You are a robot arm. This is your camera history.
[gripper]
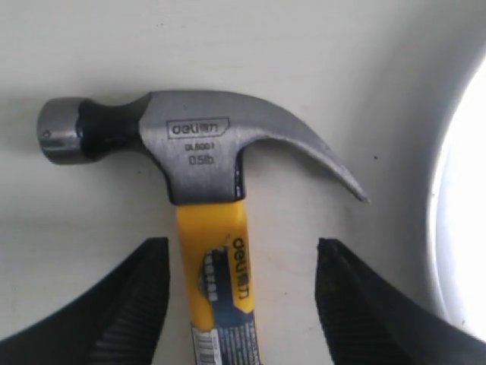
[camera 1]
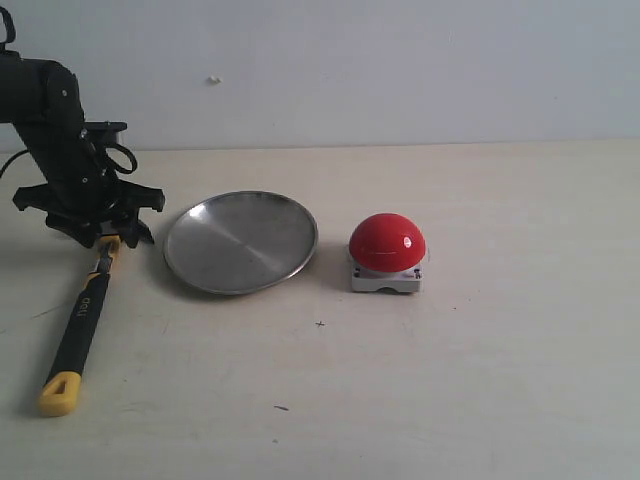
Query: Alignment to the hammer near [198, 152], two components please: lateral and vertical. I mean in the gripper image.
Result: 1.5 cm to the left, 3.6 cm up
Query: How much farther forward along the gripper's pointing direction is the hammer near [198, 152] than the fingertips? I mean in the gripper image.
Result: 0.7 cm
